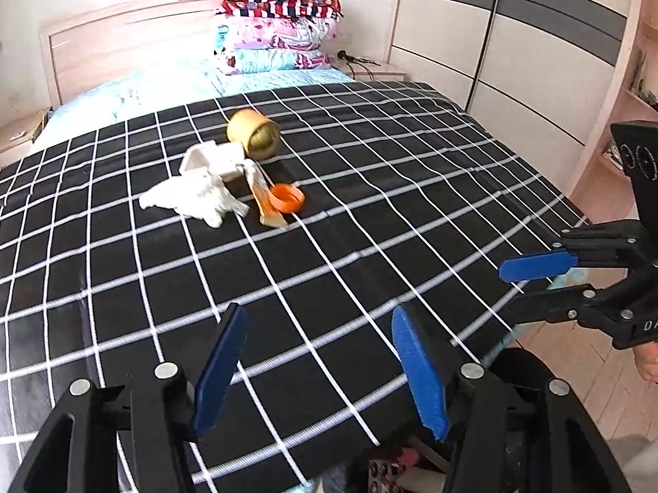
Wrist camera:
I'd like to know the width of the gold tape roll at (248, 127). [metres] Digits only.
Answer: 0.041
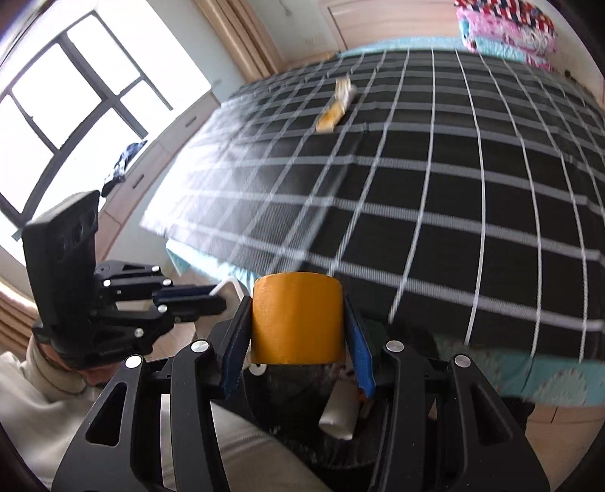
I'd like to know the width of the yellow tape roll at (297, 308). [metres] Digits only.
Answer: 0.042
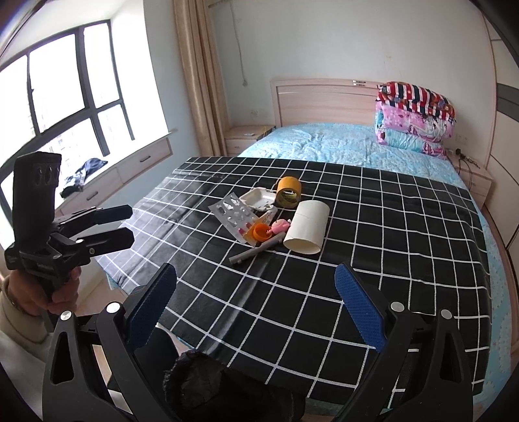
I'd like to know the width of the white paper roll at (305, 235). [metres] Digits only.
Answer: 0.054
